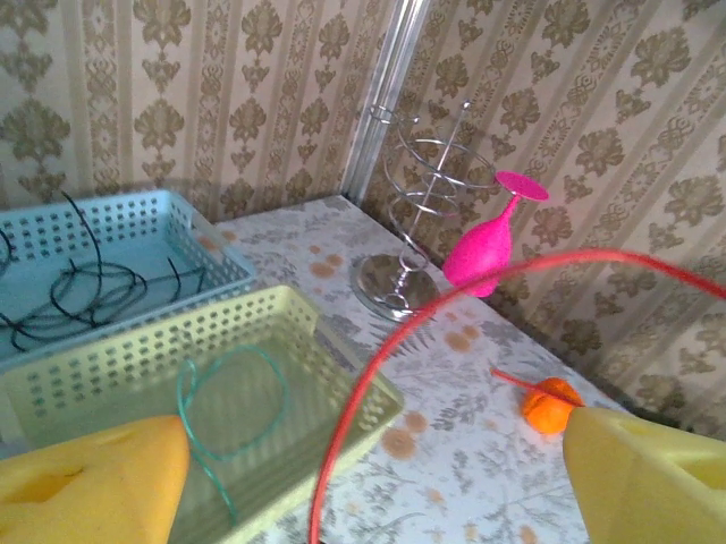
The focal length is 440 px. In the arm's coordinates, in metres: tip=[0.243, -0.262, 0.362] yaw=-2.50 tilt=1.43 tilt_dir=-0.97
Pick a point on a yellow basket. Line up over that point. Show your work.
Yellow basket: pixel (135, 351)
Spot straight below the gripper: below the picture
Error right in the picture ~ -0.154 m
Error up in the picture ~ 0.247 m
Picture right, in the arm's axes = (cos(yaw), sin(yaw)) = (cos(-2.50), sin(-2.50)) = (-0.801, -0.598)
Picture up, in the arm's axes = (-sin(yaw), cos(yaw)) = (0.598, -0.801)
Move = error right * picture right + error up * picture up = -0.154 * (-0.801, -0.598) + 0.247 * (0.598, -0.801) = (0.271, -0.106) m
Goal = tip + move = (0.243, -0.262) + (0.271, -0.106) = (0.514, -0.368) m
Distance to move = sqrt(0.271**2 + (-0.106)**2) = 0.291 m
Lined up before moving (within 0.02 m)? 0.291 >= 0.02, so no
